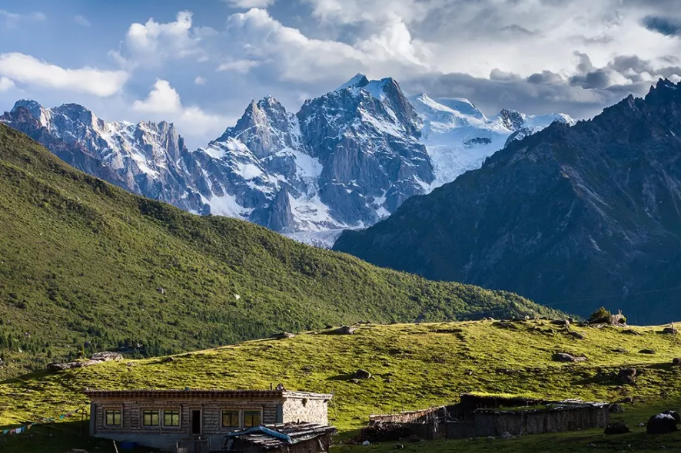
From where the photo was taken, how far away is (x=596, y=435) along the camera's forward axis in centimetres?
7093

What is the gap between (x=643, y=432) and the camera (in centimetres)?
6905

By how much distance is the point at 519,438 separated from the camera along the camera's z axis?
75071 mm

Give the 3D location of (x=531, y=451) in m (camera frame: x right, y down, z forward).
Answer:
(13.65, 16.13, 67.30)

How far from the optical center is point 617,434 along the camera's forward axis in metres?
70.0

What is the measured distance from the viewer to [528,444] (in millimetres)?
69808

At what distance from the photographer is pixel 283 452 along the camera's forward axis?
240 ft

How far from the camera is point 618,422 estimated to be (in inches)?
2873

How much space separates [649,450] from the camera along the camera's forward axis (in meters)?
63.0

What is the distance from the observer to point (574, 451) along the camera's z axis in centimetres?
6492

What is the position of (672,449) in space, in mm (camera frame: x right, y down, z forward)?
(21964, 14797, 62577)
